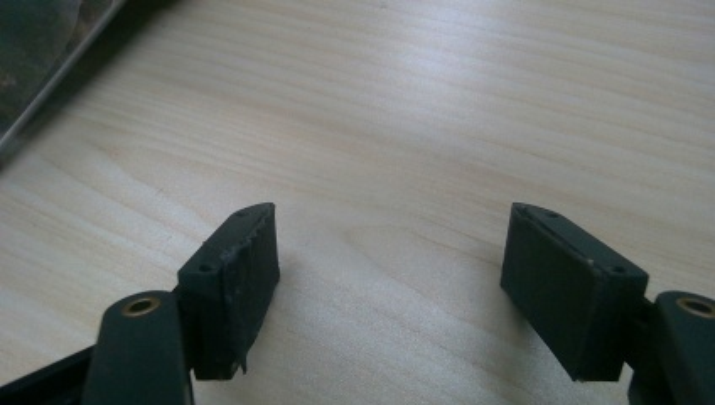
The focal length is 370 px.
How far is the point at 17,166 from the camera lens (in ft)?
0.413

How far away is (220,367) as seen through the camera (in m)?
0.065

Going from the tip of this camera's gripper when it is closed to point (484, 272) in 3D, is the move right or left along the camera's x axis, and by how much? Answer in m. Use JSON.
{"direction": "right", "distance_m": 0.029}

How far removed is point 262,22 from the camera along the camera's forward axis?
167 millimetres

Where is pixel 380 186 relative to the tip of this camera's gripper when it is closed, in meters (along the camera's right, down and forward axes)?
(-0.001, -0.012, 0.010)

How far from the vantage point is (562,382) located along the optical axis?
0.304 feet

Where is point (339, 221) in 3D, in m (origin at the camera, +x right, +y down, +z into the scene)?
(-0.005, 0.006, 0.115)

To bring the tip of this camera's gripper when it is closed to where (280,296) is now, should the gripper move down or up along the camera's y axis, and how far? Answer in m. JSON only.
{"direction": "down", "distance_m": 0.020}

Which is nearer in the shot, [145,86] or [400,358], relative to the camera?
[400,358]

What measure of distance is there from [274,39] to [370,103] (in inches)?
2.25

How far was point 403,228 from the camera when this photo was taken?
0.114 metres

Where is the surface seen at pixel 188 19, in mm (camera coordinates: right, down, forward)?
(-78, -85, 168)

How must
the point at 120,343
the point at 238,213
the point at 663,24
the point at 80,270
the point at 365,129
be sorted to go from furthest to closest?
1. the point at 663,24
2. the point at 365,129
3. the point at 80,270
4. the point at 238,213
5. the point at 120,343

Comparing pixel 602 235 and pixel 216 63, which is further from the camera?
pixel 216 63

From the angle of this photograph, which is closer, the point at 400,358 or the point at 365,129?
the point at 400,358

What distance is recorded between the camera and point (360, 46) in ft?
0.521

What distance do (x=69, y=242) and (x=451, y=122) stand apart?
133 millimetres

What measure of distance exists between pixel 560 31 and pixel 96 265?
0.668ft

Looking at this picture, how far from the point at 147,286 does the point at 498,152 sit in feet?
0.395

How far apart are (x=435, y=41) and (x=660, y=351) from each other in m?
0.142

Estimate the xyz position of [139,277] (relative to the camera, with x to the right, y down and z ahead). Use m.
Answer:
(-0.063, 0.022, 0.106)

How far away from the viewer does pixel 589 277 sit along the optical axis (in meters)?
0.063

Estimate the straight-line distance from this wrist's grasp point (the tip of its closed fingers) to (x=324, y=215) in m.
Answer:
0.020

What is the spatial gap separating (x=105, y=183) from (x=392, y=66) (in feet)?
0.377

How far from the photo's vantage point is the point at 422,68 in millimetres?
152

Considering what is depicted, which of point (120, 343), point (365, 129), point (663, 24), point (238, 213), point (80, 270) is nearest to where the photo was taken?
point (120, 343)

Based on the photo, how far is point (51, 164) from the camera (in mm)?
126
